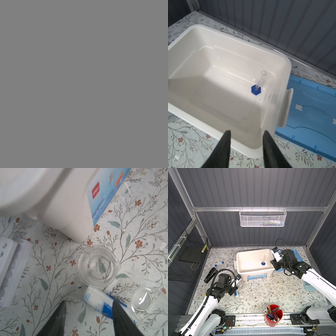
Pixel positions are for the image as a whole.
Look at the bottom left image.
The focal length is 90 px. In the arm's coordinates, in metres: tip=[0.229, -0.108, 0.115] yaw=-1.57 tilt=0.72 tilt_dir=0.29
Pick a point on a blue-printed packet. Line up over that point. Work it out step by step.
Blue-printed packet: pixel (91, 297)
Where the gripper would land: (98, 291)
Gap right in the image ≈ -0.013 m
Gap up in the image ≈ -0.009 m
Image right, in the arm's axes = (cos(yaw), sin(yaw)) = (cos(-1.57), sin(-1.57)) = (0.001, -1.000)
Image up, in the arm's axes = (-sin(yaw), cos(yaw)) = (1.000, 0.001)
Move = gap right * image right + gap up * image up = -0.013 * (0.001, -1.000) + (-0.009) * (1.000, 0.001) = (-0.009, 0.013) m
Goal = tip + move = (0.229, -0.108) + (-0.009, 0.013) = (0.220, -0.095) m
Distance to move = sqrt((-0.009)^2 + 0.013^2) = 0.016 m
Lined up before moving (within 0.02 m)? 0.016 < 0.02, so yes
